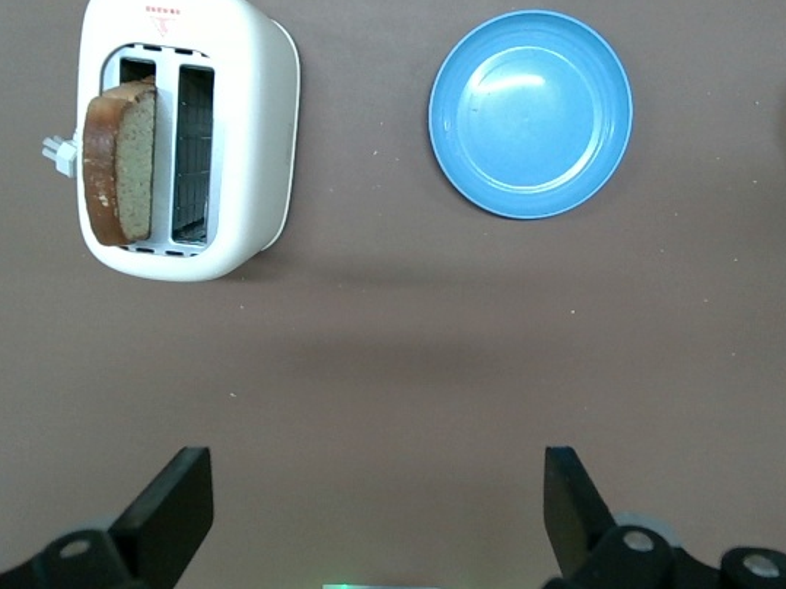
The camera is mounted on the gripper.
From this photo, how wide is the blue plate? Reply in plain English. It measures about 7.7 inches.
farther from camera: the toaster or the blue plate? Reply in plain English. The blue plate is further.
